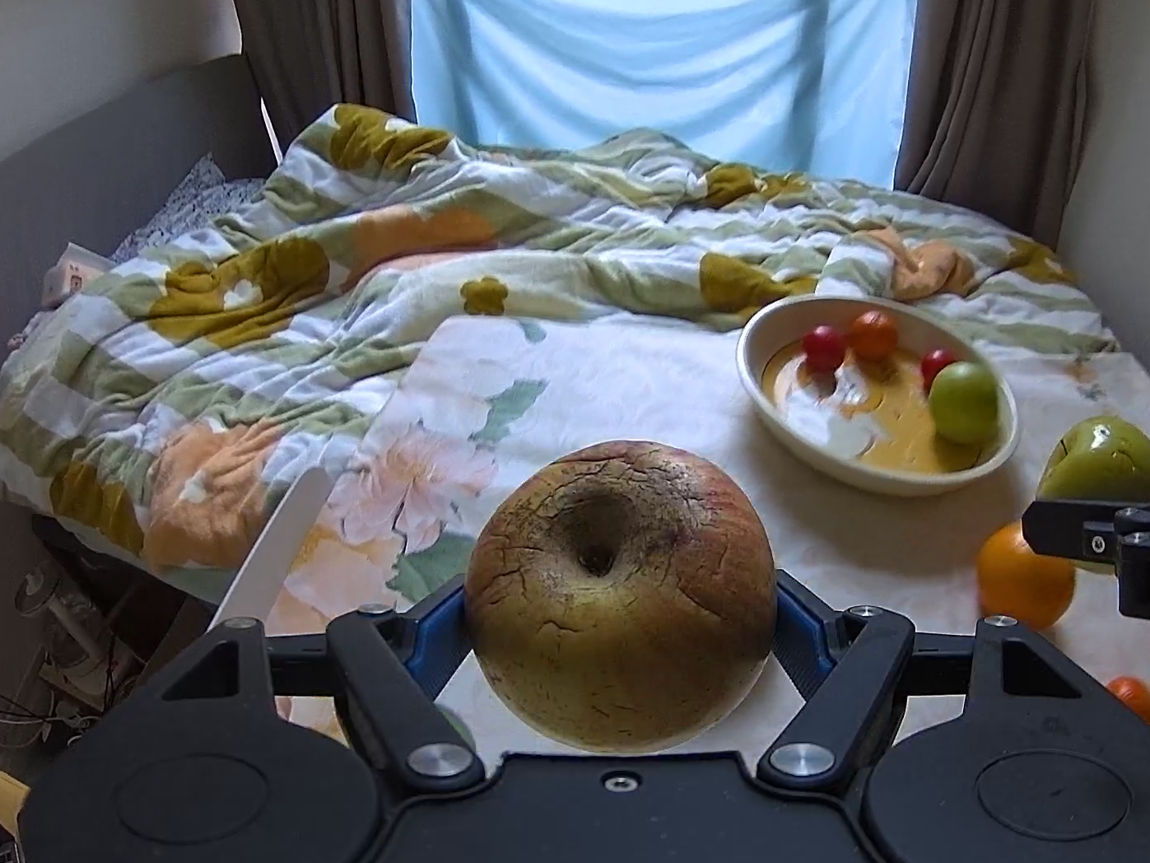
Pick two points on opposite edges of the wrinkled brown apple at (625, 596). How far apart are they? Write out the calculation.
Physical span ≈ 5.6 cm
Endpoints: (465, 596), (775, 596)
Apparent span = 775 - 465 = 310 px
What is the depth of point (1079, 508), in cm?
14.1
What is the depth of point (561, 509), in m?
0.113
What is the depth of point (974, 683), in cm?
7.1
